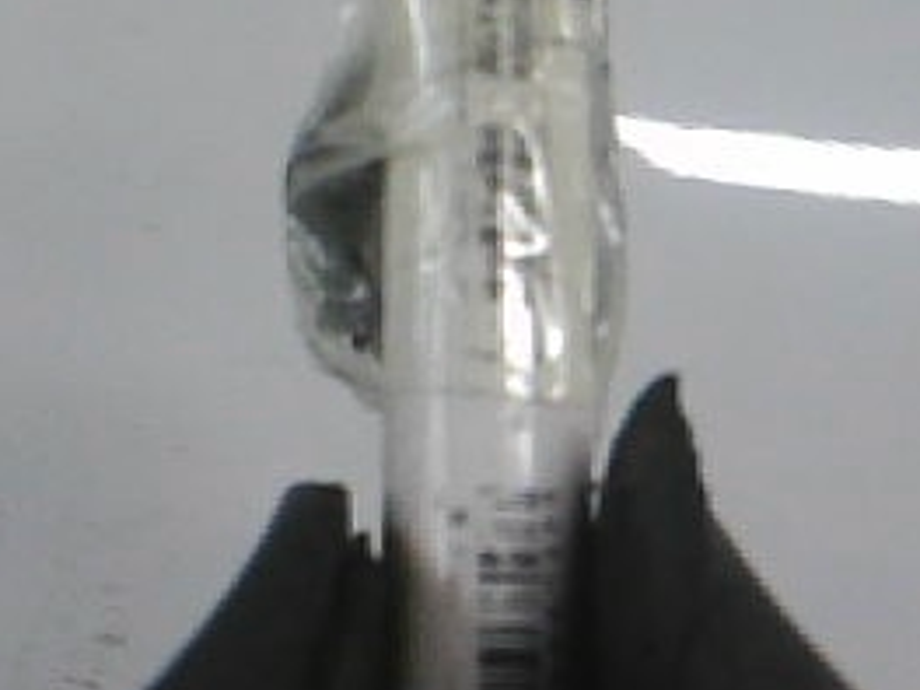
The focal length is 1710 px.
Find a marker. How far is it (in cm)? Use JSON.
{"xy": [491, 232], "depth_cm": 11.6}
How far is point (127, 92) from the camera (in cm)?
27.2
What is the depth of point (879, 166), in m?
0.288
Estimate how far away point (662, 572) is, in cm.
10.2
